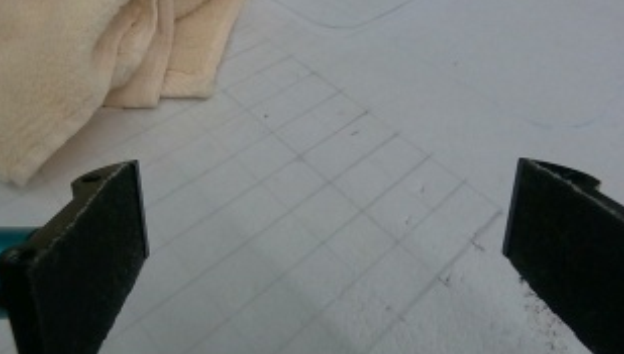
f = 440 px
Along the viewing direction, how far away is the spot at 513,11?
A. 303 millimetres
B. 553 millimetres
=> A
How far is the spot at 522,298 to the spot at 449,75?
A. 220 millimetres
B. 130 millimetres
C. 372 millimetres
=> B
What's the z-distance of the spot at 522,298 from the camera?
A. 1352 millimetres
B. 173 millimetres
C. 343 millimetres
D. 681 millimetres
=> B
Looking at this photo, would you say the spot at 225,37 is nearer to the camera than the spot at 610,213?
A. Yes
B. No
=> B
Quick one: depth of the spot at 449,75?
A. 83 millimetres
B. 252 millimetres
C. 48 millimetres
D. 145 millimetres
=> B
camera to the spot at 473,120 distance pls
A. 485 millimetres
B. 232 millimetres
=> B
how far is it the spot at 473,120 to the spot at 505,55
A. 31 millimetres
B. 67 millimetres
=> B
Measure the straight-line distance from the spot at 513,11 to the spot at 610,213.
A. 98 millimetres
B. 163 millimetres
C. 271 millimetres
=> C
